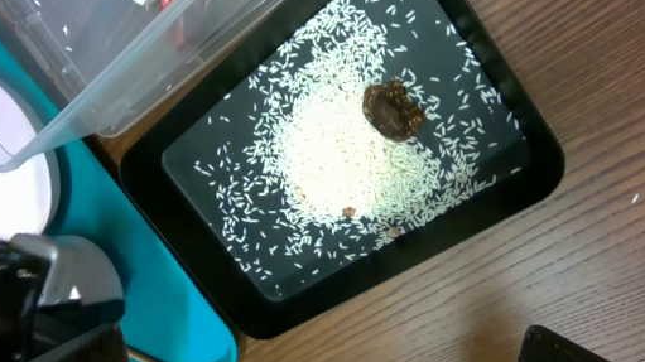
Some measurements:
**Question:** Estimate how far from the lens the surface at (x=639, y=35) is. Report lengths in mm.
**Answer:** Roughly 241 millimetres.

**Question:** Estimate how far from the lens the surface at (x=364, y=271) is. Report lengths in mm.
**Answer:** Roughly 321 millimetres.

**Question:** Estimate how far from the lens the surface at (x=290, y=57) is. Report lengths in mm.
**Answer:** Roughly 294 millimetres.

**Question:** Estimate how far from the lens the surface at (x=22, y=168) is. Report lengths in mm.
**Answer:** Roughly 385 millimetres.

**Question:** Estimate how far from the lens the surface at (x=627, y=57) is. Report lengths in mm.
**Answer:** Roughly 246 millimetres.

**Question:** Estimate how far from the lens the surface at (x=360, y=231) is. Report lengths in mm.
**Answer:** Roughly 320 millimetres.

